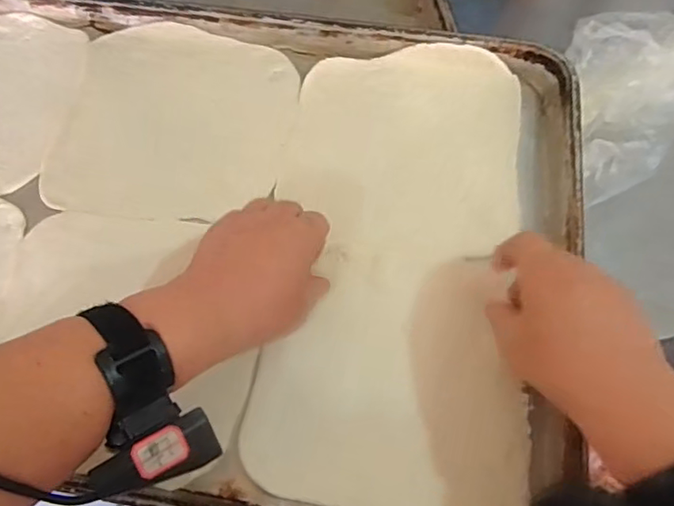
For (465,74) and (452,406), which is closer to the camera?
(452,406)

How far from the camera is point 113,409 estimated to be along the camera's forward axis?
0.906ft

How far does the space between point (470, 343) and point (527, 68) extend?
0.822 ft

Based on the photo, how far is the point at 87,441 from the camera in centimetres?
26.7

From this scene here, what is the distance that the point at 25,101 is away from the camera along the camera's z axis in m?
0.484

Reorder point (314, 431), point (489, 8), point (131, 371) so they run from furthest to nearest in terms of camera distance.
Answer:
point (489, 8), point (314, 431), point (131, 371)

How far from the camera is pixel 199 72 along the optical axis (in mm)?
507

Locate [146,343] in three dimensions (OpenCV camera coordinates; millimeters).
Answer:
(-98, 46, 284)

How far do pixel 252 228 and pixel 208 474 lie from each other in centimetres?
16.3

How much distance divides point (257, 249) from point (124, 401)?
0.119 metres

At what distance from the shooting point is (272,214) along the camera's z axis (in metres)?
0.368

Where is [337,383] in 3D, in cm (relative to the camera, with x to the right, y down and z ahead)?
(-0.1, 9.0, 39.4)

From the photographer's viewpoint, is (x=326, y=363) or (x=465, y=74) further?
(x=465, y=74)

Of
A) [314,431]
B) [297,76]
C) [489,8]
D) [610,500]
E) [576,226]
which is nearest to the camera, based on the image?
[610,500]

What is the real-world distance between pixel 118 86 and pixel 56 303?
0.657ft

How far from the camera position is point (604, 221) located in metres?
0.696

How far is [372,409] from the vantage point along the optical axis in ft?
1.282

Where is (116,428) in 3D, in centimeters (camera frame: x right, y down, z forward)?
(-11.6, 9.2, 28.3)

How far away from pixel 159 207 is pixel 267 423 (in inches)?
7.34

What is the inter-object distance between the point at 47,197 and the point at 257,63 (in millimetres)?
211

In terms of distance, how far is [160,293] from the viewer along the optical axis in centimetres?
31.5

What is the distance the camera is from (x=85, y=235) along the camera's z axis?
42.2cm

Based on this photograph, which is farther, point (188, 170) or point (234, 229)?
point (188, 170)
